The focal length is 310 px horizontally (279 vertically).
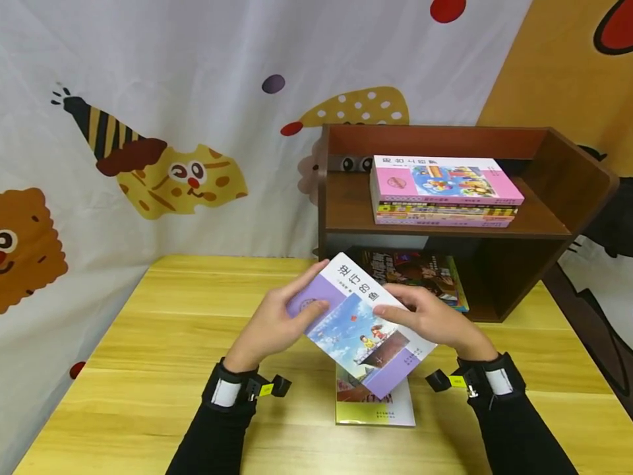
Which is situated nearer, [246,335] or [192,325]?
[246,335]

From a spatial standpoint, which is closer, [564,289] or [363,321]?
[363,321]

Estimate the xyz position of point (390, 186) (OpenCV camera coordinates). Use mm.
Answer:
(112, -87, 468)

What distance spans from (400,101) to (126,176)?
547 millimetres

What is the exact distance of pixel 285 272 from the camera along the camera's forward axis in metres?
0.786

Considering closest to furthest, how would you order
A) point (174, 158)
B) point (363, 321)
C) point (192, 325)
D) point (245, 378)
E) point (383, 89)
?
point (245, 378) < point (363, 321) < point (383, 89) < point (174, 158) < point (192, 325)

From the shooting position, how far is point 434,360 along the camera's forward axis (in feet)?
2.051

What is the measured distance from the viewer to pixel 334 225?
509 millimetres

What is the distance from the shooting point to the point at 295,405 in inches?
21.52

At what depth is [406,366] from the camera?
447 millimetres

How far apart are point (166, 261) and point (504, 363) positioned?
766 mm

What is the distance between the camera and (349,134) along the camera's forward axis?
0.555 m

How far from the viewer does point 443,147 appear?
1.892 ft

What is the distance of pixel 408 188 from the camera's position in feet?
1.525

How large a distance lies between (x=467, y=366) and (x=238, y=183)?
53.7 cm

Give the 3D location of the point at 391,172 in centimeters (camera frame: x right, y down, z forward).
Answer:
(12.2, -11.7, 50.1)

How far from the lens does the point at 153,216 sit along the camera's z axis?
2.301 feet

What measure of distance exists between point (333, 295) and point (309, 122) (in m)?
0.342

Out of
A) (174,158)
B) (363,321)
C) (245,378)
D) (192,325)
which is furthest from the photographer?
(192,325)

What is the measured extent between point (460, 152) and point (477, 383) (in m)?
0.433

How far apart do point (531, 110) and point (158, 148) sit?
656 millimetres

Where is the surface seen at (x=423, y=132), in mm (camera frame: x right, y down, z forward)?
(196, -213, 565)

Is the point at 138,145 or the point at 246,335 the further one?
the point at 138,145
